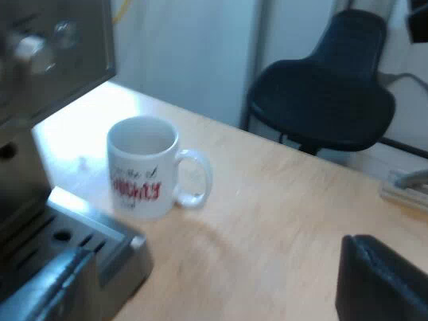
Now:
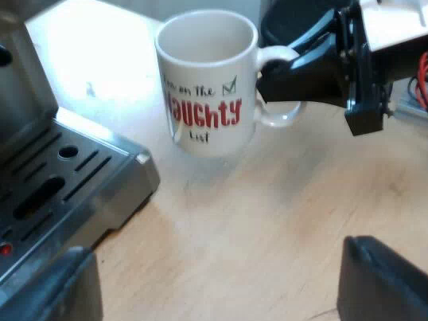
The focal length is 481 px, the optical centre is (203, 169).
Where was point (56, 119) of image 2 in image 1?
[49, 202]
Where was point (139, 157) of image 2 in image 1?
[133, 242]
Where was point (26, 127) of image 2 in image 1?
[19, 209]
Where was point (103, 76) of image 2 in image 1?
[95, 152]
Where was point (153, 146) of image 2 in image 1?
[145, 226]
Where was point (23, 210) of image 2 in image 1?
hidden
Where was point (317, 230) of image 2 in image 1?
[312, 319]
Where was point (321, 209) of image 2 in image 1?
[314, 297]
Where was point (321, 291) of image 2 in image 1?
out of view
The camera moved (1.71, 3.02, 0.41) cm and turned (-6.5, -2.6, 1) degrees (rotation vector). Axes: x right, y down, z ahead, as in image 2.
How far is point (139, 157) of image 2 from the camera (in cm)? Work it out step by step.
Same point in image 1: (133, 242)
Lens distortion: small
Corrected for the turn = (133, 242) rotated by (6.5, 2.6, -1) degrees = (157, 188)
Parallax in y = 188 − 157 = 31 px
Pixels from centre = 188 − 169 = 19 px
Depth = (focal length × move down − pixels from centre × move ahead) ÷ parallax = (481 × 3.02 − 19 × 0.41) ÷ 31 = (1452.62 − 7.79) ÷ 31 = 1444.83 ÷ 31 = 46.6 cm
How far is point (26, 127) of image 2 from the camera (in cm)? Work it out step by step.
Same point in image 1: (19, 209)
Lens distortion: small
Corrected for the turn = (19, 209) rotated by (6.5, 2.6, -1) degrees = (44, 157)
Parallax in y = 157 − 127 = 30 px
Pixels from centre = 157 − 169 = -12 px
Depth = (focal length × move down − pixels from centre × move ahead) ÷ parallax = (481 × 3.02 − (-12) × 0.41) ÷ 30 = (1452.62 − (-4.92)) ÷ 30 = 1457.54 ÷ 30 = 48.6 cm
